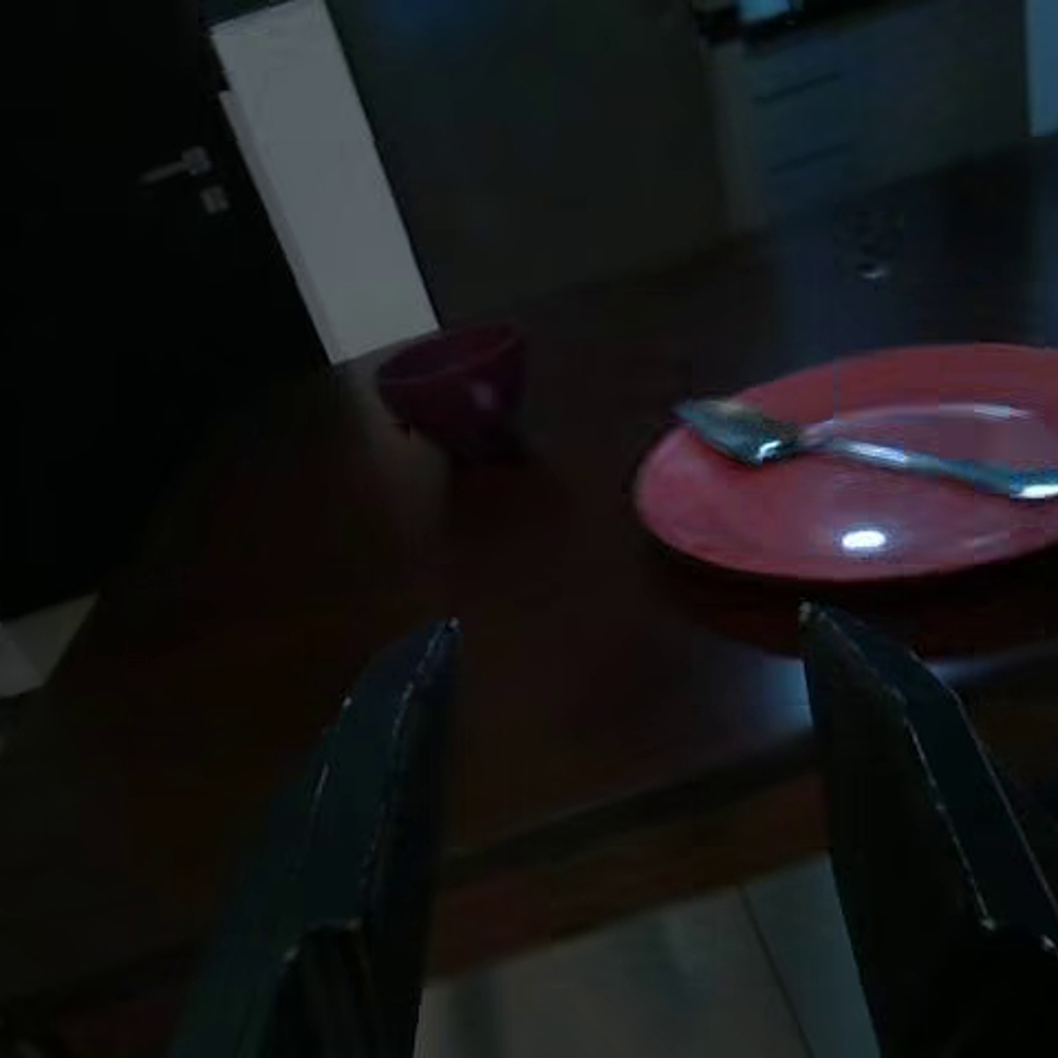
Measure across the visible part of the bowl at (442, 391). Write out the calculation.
Actual size ≈ 9.0 cm
Edges: (380, 391), (521, 391)
Size in pixels = 521 − 380 = 141 px
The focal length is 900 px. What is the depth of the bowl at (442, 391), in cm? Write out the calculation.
Depth = focal length × actual size ÷ size in pixels = 900 × 9.0 ÷ 141 = 57.4 cm
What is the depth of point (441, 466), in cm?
59.0
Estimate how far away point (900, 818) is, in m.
0.08
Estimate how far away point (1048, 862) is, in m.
0.07
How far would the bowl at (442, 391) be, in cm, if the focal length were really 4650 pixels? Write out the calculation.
Depth = focal length × actual size ÷ size in pixels = 4650 × 9.0 ÷ 141 = 296.8 cm
